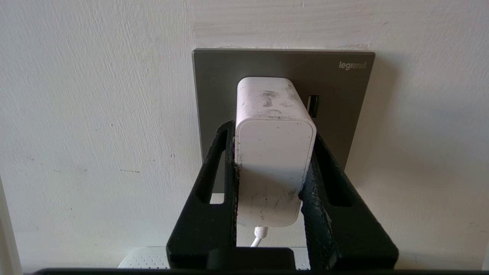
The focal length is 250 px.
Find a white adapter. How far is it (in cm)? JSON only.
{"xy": [276, 127], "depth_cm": 8.7}
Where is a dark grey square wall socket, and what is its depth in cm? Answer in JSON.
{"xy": [328, 73], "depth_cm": 12.2}
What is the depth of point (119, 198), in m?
0.173
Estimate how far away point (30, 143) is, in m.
0.152
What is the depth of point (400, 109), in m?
0.143
